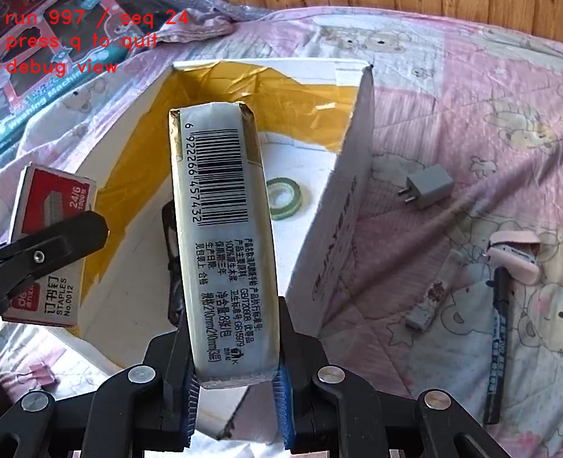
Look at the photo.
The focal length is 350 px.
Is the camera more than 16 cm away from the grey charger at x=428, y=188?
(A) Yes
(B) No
(A)
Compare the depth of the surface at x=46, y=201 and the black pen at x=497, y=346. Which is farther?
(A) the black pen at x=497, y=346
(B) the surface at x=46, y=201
(A)
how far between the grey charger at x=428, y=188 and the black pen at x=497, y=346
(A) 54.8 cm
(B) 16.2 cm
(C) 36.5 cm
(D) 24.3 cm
(B)
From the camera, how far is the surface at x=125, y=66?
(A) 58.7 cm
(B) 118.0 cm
(A)
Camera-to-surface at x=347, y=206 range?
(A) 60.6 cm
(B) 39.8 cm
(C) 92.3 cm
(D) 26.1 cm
(D)
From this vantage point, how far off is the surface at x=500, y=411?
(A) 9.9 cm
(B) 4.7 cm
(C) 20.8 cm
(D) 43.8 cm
(C)
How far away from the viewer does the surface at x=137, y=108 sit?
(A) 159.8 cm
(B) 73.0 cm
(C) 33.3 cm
(C)
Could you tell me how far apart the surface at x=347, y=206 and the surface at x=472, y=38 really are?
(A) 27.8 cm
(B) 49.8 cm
(B)
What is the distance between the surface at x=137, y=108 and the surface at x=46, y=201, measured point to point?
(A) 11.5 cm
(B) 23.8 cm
(B)
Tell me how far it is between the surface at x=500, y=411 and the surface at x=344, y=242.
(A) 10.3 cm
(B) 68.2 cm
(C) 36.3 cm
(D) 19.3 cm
(D)
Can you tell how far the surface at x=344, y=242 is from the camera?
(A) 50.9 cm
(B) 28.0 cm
(B)
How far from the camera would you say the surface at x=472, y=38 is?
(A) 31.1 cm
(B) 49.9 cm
(B)
